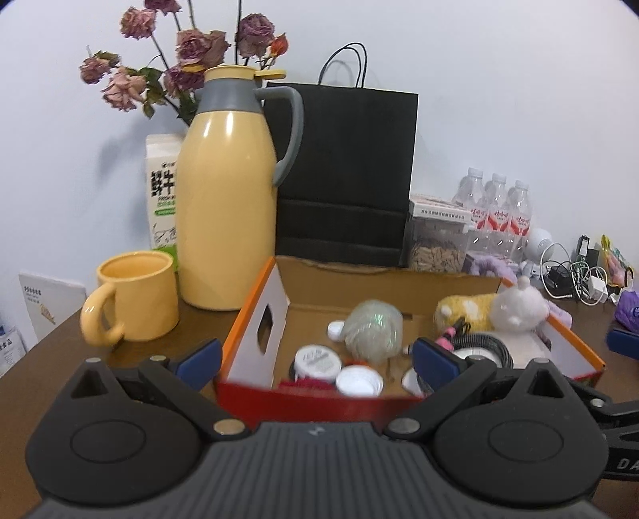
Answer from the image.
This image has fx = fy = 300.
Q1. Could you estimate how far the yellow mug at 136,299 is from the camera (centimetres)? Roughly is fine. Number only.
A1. 27

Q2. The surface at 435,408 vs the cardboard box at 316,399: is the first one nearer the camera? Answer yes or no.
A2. Yes.

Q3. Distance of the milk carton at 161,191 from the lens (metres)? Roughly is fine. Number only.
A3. 0.41

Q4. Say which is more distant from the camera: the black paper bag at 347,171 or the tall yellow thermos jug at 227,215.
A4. black paper bag

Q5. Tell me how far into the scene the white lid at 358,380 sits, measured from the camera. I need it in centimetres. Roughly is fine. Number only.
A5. 24

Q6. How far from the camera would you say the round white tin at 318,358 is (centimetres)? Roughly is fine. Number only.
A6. 25

